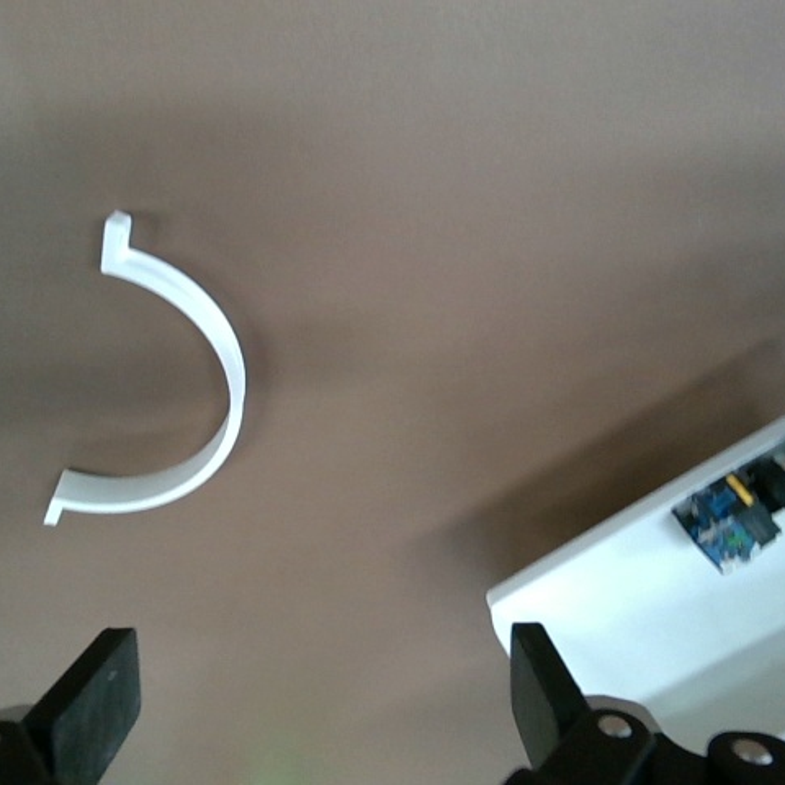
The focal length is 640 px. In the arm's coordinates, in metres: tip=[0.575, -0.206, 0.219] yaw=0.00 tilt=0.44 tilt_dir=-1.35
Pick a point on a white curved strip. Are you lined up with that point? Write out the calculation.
White curved strip: at (236, 386)
Where the gripper would land: (305, 313)
Gap right in the image ~ -0.042 m
Gap up in the image ~ -0.035 m
Image right, in the arm's axes = (cos(yaw), sin(yaw)) = (cos(0.00), sin(0.00)) = (1.000, 0.000)
Image up, in the arm's axes = (-sin(yaw), cos(yaw)) = (0.000, 1.000)
Move = gap right * image right + gap up * image up = -0.042 * (1.000, 0.000) + (-0.035) * (0.000, 1.000) = (-0.042, -0.035) m
New position = tip + move = (0.575, -0.206) + (-0.042, -0.035) = (0.533, -0.241) m
Distance to move = sqrt((-0.042)**2 + (-0.035)**2) = 0.055 m
Lined up (within 0.02 m)? 0.055 >= 0.02, so no
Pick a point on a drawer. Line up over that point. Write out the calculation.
Drawer: at (656, 614)
Where the gripper would land: (305, 313)
Gap right in the image ~ 0.220 m
Gap up in the image ~ -0.203 m
Image right, in the arm's axes = (cos(yaw), sin(yaw)) = (cos(0.00), sin(0.00)) = (1.000, 0.000)
Image up, in the arm's axes = (-sin(yaw), cos(yaw)) = (0.000, 1.000)
Move = gap right * image right + gap up * image up = 0.220 * (1.000, 0.000) + (-0.203) * (0.000, 1.000) = (0.220, -0.203) m
New position = tip + move = (0.575, -0.206) + (0.220, -0.203) = (0.795, -0.409) m
Distance to move = sqrt(0.220**2 + (-0.203)**2) = 0.299 m
Lined up already (within 0.02 m)? 0.299 >= 0.02, so no
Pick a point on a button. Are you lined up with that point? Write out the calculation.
Button: at (756, 499)
Where the gripper would land: (305, 313)
Gap right in the image ~ 0.225 m
Gap up in the image ~ -0.075 m
Image right, in the arm's axes = (cos(yaw), sin(yaw)) = (cos(0.00), sin(0.00)) = (1.000, 0.000)
Image up, in the arm's axes = (-sin(yaw), cos(yaw)) = (0.000, 1.000)
Move = gap right * image right + gap up * image up = 0.225 * (1.000, 0.000) + (-0.075) * (0.000, 1.000) = (0.225, -0.075) m
New position = tip + move = (0.575, -0.206) + (0.225, -0.075) = (0.800, -0.281) m
Distance to move = sqrt(0.225**2 + (-0.075)**2) = 0.237 m
Lined up (within 0.02 m)? 0.237 >= 0.02, so no
